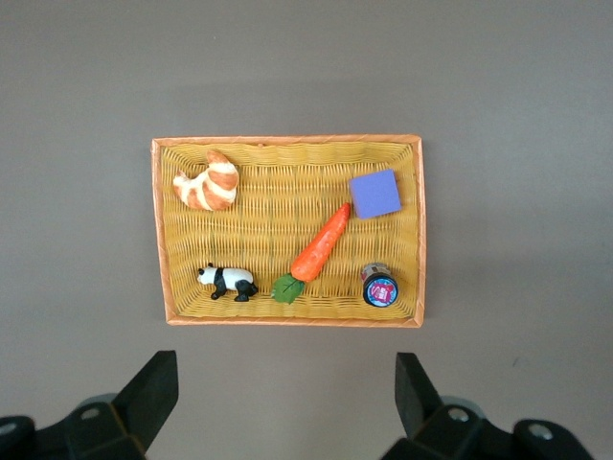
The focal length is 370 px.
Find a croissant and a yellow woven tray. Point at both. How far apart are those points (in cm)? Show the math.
Croissant: at (212, 191), depth ≈ 55.8 cm
Yellow woven tray: at (294, 177), depth ≈ 59.7 cm
Difference across the image ≈ 12.5 cm
Depth difference = 59.7 − 55.8 = 3.9 cm
Straight-line distance = √(difference across the image² + depth difference²) = √(12.5² + 3.9²) = 13.1 cm
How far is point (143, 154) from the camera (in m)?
0.61
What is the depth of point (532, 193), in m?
0.59
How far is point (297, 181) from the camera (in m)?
0.60
